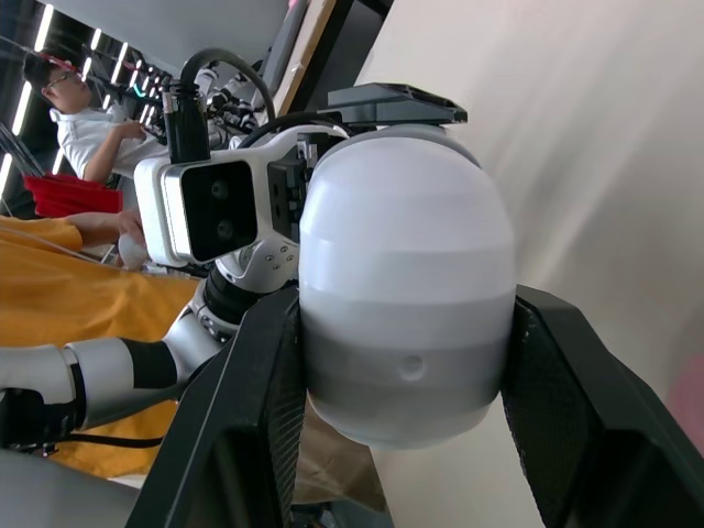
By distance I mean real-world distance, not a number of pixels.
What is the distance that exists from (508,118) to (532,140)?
0.112 ft

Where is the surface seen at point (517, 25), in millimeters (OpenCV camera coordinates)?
(115, -169, 297)

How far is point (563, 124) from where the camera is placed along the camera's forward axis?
0.23 m

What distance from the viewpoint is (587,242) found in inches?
7.77

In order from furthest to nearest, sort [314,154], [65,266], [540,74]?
[65,266] > [540,74] > [314,154]

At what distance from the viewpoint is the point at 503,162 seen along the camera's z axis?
270 millimetres

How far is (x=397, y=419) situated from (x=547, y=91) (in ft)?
0.79

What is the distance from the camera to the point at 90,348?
340 millimetres

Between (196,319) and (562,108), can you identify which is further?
(196,319)

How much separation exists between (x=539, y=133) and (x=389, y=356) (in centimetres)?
22.0

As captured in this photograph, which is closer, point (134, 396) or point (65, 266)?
point (134, 396)

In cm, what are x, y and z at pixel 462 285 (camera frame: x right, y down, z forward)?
(1.9, 0.3, 7.5)

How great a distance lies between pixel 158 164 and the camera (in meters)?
0.17

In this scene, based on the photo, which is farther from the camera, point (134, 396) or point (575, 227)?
point (134, 396)

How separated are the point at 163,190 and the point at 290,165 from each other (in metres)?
0.05

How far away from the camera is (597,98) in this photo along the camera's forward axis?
0.22 metres

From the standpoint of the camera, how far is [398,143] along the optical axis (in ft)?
0.28

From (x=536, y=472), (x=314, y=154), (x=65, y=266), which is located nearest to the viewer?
(x=536, y=472)

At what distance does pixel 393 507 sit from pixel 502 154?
236mm

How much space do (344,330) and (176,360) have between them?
327 millimetres

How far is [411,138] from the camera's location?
0.292 ft

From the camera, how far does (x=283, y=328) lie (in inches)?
2.84

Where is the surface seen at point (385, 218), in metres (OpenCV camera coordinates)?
(0.006, -0.008, 0.076)
